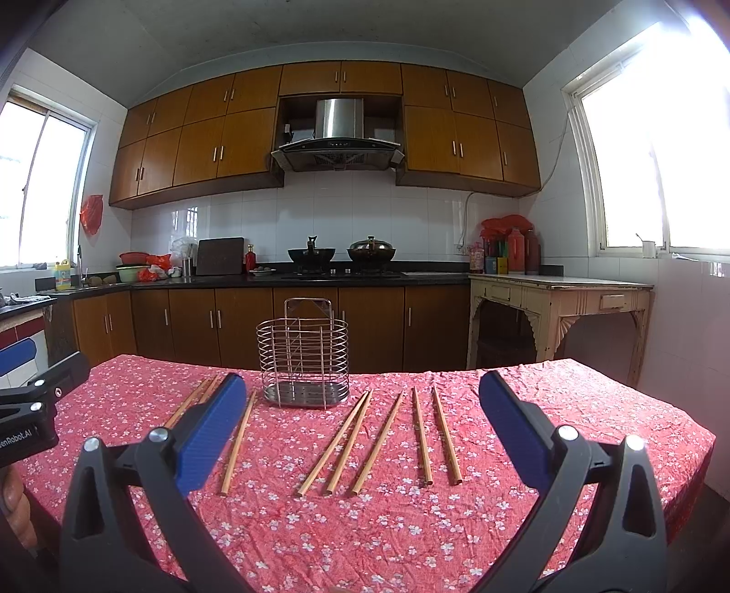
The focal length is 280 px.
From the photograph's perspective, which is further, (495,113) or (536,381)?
(495,113)

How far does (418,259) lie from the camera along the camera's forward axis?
210.7 cm

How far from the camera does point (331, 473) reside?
26.5cm

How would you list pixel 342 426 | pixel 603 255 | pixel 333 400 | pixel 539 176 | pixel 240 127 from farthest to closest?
pixel 539 176 → pixel 240 127 → pixel 603 255 → pixel 333 400 → pixel 342 426

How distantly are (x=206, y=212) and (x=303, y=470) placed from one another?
229.7 cm

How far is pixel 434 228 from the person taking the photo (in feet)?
6.850

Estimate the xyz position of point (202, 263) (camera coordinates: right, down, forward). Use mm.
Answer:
(-1268, -265, 1936)

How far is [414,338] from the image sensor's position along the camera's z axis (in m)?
1.600

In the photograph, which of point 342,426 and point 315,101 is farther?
point 315,101

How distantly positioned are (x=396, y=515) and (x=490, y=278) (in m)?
1.248

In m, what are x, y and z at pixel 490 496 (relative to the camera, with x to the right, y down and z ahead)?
(0.129, 0.202, 0.210)

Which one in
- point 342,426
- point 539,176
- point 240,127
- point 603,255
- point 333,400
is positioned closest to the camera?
point 342,426

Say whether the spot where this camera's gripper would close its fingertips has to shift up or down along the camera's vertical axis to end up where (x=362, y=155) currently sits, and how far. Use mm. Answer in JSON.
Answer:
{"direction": "up", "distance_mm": 991}

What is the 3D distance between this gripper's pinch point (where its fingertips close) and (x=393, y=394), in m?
0.374

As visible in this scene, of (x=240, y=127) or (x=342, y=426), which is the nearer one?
(x=342, y=426)

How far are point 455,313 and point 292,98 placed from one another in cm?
185.3

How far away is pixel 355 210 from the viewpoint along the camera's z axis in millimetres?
2045

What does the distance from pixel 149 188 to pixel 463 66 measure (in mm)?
2697

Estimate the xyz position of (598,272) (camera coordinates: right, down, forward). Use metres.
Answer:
(1.418, -0.154, 1.249)

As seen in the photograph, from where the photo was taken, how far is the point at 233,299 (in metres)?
1.510

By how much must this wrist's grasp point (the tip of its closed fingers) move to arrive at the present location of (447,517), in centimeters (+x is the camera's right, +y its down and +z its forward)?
(7.7, 16.8, 6.3)

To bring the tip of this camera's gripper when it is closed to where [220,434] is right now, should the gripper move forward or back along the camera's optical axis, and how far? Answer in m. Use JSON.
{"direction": "back", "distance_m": 0.046}

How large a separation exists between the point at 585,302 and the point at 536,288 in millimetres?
214

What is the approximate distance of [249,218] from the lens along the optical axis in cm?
201.0

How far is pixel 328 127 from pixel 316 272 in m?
1.012

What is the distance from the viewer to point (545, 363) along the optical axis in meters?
0.574

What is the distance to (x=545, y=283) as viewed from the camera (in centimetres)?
81.2
